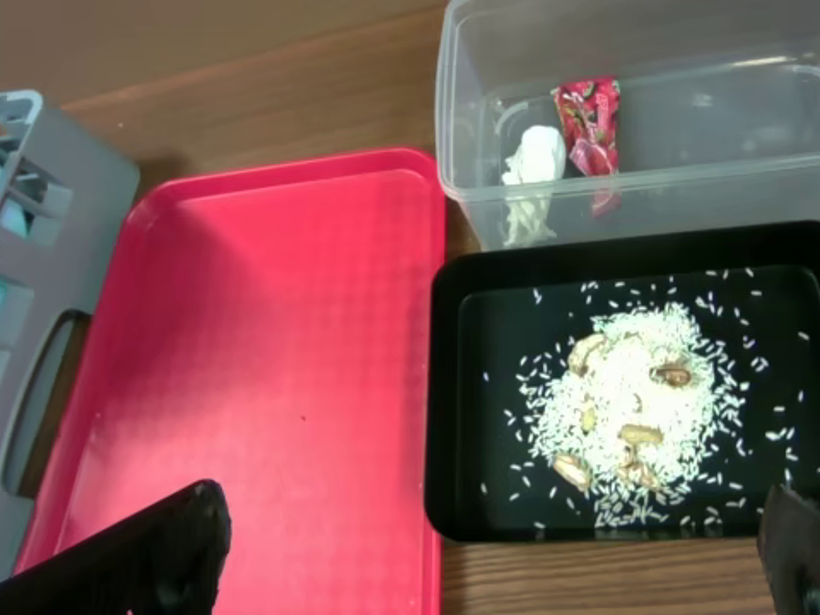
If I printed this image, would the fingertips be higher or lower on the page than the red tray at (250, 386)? lower
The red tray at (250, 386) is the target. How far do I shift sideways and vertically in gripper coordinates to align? 185 mm left, 156 mm down
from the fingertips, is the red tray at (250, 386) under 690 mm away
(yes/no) yes
